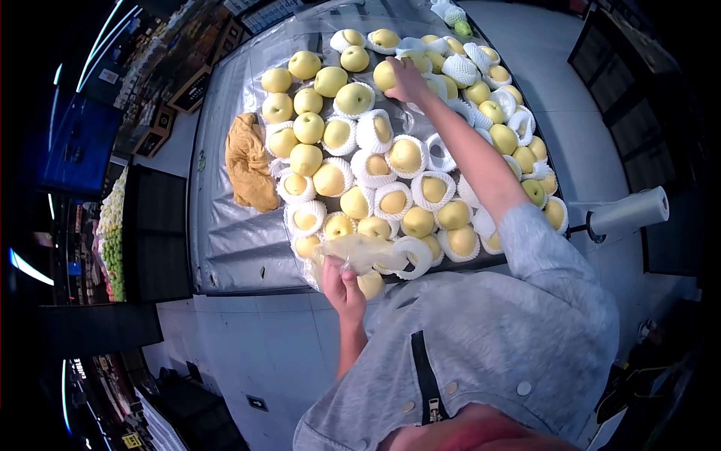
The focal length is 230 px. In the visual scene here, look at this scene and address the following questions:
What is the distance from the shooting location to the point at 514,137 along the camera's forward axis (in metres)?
0.479

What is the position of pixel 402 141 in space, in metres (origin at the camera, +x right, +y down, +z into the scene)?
(0.090, -0.220, 0.515)

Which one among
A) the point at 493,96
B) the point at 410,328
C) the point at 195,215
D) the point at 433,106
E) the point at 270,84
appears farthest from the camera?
the point at 195,215

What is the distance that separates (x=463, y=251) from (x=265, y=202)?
0.564m

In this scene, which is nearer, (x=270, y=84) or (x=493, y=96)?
(x=270, y=84)

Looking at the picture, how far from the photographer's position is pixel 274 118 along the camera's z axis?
1.680ft

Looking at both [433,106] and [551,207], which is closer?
[433,106]

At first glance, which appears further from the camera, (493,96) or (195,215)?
(195,215)

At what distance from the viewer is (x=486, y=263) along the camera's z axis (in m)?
0.576

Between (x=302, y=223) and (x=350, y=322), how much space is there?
1.068 ft

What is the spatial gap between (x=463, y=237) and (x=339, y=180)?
0.342 meters

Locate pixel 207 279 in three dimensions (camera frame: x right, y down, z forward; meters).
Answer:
(-0.735, 0.215, 0.888)

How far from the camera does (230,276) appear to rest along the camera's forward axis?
0.839 meters

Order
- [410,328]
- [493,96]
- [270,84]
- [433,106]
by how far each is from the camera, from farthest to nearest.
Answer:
[493,96], [270,84], [433,106], [410,328]

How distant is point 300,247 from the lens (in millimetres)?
627

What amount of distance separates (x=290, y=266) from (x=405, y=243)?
423 millimetres

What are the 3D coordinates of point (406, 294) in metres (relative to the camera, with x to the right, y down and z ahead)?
(0.098, 0.143, 0.521)

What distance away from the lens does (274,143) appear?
523 mm

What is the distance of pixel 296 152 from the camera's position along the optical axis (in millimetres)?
527

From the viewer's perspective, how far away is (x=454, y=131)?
35.2 centimetres

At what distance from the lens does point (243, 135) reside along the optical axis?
1.781ft

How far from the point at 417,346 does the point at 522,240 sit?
0.194 m

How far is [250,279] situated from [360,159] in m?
0.623
